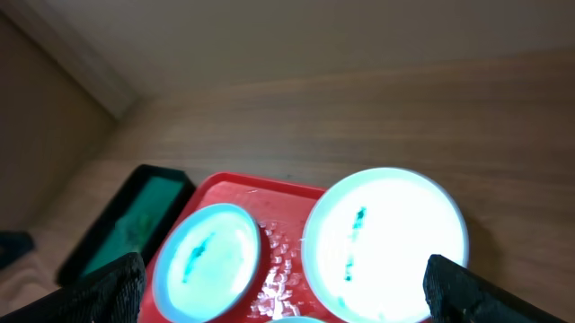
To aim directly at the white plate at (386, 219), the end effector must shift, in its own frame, down.
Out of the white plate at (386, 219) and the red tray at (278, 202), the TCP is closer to the white plate.
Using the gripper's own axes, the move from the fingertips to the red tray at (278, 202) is 1.2 cm to the left, 18.3 cm down and 32.4 cm forward.
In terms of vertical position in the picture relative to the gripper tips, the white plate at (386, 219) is further up.
